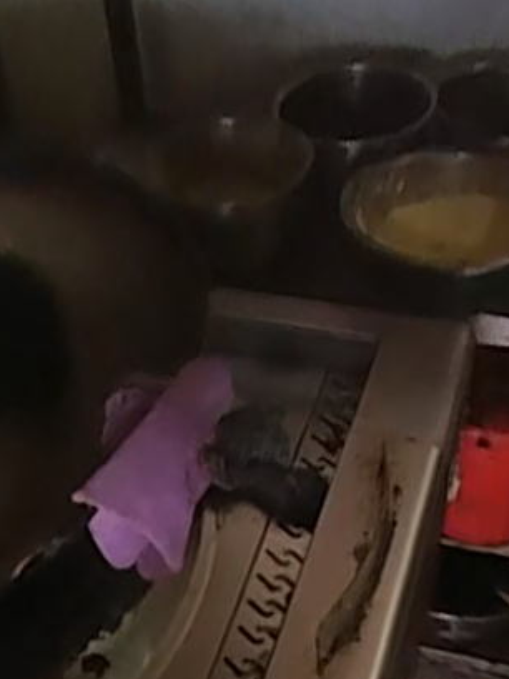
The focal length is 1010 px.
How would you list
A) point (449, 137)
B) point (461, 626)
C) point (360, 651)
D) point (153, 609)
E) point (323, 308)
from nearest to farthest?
point (360, 651) < point (153, 609) < point (323, 308) < point (449, 137) < point (461, 626)

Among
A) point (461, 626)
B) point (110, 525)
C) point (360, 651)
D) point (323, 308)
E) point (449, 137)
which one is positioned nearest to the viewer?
point (110, 525)

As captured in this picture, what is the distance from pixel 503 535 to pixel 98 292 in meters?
0.691

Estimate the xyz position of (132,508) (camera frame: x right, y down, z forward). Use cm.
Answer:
(-6.2, 8.6, 50.5)

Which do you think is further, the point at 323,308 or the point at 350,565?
the point at 323,308

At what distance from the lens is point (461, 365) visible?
3.065ft

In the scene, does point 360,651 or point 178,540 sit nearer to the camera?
point 178,540

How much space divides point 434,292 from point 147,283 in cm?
39.2

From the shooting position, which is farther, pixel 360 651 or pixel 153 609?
pixel 153 609

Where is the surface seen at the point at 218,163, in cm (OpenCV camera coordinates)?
(-4.2, -20.1, 122.2)

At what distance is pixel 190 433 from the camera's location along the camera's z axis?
53.6 centimetres

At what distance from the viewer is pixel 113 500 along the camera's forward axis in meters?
0.500

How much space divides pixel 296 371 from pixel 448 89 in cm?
49.5

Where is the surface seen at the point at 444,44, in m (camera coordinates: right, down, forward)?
(0.244, -0.371, 1.350)

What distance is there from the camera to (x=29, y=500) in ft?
2.507

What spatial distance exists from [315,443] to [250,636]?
0.207 meters

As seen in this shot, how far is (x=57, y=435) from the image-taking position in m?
0.802

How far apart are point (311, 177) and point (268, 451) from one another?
0.454 meters

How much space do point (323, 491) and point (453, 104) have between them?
681 millimetres

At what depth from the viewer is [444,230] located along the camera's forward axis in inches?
46.91

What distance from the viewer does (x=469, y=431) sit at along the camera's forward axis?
3.673 feet

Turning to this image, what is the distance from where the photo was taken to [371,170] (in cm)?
114.8

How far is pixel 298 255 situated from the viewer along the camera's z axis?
41.31 inches
